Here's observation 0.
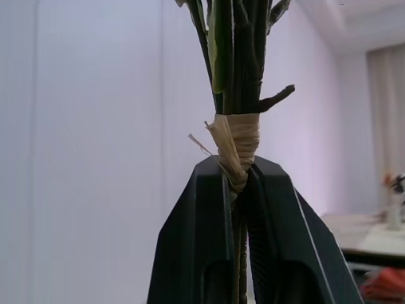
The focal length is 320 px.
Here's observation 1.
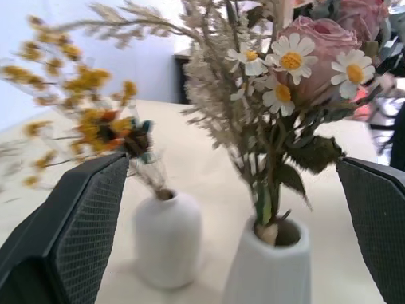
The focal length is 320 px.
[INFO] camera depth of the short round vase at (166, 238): 299 mm.
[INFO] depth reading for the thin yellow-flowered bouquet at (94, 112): 242 mm.
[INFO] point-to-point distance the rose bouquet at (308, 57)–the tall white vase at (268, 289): 142 mm.
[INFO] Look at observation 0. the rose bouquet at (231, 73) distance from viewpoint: 89 mm.
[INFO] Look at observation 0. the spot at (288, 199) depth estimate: 71 mm.
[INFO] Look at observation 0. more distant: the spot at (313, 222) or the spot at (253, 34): The spot at (253, 34).
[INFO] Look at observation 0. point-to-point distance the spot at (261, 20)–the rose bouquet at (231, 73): 18 mm.
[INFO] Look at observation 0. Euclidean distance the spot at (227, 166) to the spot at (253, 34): 39 mm.
